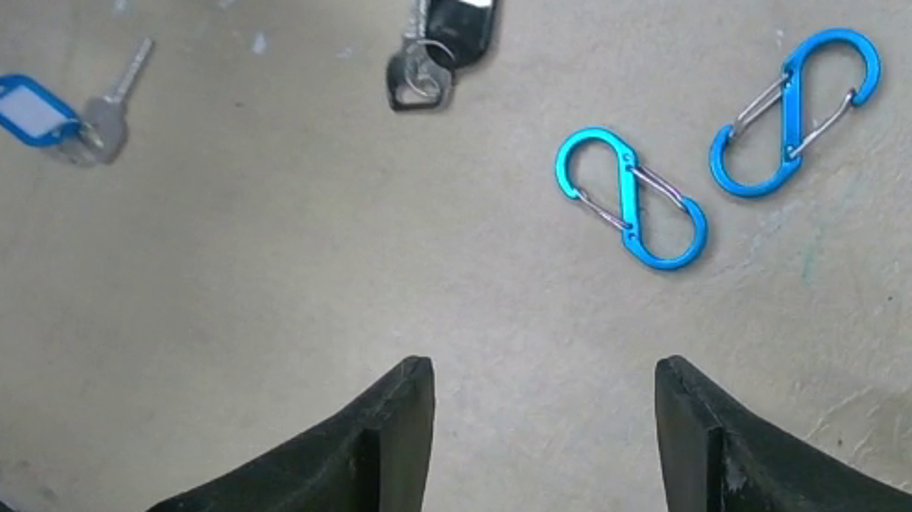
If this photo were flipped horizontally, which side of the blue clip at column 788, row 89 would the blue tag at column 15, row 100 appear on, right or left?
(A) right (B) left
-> (A) right
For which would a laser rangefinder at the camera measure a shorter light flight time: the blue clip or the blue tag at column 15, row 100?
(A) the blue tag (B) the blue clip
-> (B) the blue clip
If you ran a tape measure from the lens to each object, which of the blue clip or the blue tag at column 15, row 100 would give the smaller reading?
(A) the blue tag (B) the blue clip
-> (B) the blue clip
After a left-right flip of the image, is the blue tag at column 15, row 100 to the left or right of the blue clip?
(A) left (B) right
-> (B) right
